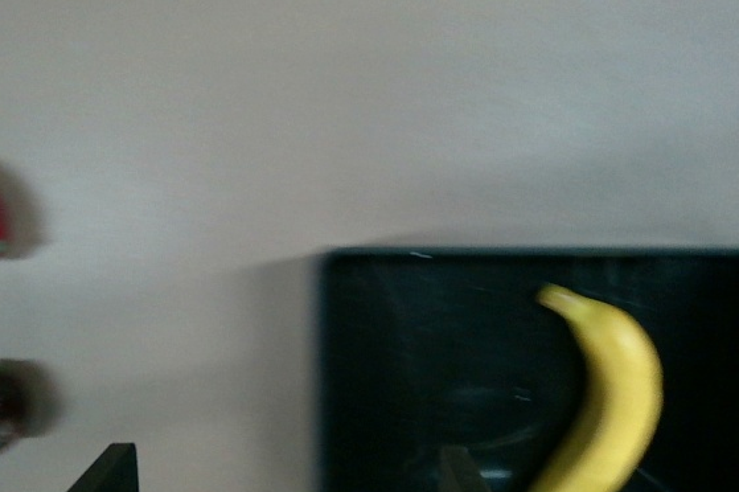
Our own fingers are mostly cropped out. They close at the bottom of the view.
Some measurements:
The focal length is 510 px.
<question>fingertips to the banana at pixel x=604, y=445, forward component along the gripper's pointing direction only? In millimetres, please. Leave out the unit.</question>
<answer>188</answer>
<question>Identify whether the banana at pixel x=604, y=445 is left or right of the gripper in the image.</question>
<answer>right</answer>
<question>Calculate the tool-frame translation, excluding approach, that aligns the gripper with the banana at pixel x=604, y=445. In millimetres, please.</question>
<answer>right: 210 and down: 71</answer>
